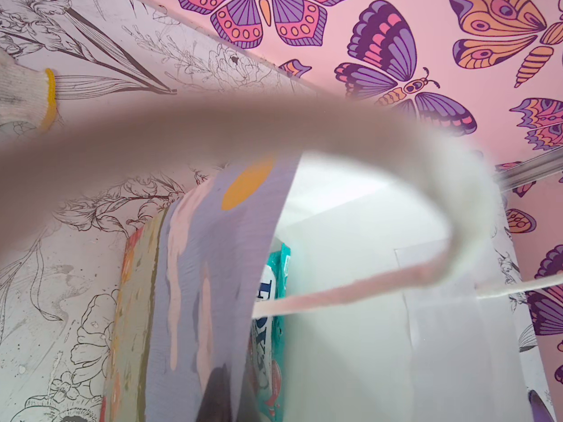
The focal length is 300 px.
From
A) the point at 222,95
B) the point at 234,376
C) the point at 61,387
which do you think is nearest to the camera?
the point at 234,376

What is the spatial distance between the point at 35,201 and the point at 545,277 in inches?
37.43

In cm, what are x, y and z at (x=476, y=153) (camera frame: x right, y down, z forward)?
(43.8, -12.3, 79.7)

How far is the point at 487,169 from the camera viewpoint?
839 mm

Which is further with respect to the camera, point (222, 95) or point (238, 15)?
point (238, 15)

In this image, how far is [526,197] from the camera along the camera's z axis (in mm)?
833

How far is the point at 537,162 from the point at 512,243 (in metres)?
0.187

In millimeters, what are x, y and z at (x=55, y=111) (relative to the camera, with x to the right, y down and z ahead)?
(-267, -111, 320)

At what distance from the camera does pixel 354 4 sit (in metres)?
0.501

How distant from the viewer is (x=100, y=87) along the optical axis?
362 mm

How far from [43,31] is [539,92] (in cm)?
82.2

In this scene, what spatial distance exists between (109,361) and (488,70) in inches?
28.33

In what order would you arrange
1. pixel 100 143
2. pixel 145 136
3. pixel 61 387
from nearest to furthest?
pixel 61 387
pixel 100 143
pixel 145 136

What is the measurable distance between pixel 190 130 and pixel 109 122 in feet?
0.347

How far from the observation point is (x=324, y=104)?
0.588m

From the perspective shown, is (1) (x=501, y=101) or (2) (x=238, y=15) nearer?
(2) (x=238, y=15)

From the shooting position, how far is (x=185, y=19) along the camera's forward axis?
0.489 metres

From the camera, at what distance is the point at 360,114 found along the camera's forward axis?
0.587 metres

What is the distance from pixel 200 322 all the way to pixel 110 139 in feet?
1.071

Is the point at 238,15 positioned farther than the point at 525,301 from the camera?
No

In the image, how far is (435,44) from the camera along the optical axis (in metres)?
0.562

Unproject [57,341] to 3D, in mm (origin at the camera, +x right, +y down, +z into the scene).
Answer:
(-214, 118, 256)

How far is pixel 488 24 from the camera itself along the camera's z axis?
21.13 inches
